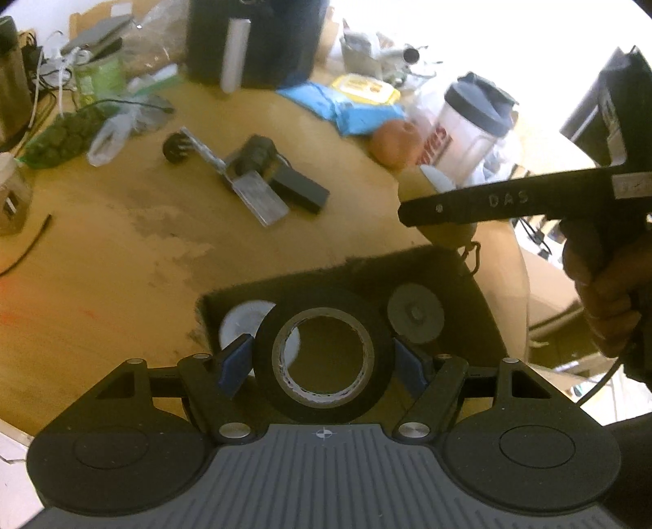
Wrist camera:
Operator: which is deeper the spot at (286, 44) or the spot at (397, 256)
Robot: the spot at (286, 44)
Operator: What's the camera's distance to the spot at (264, 339)?
Robot: approx. 141 millimetres
Operator: Is the camera closer to the spot at (231, 328) than to the spot at (408, 123)? Answer yes or no.
Robot: yes
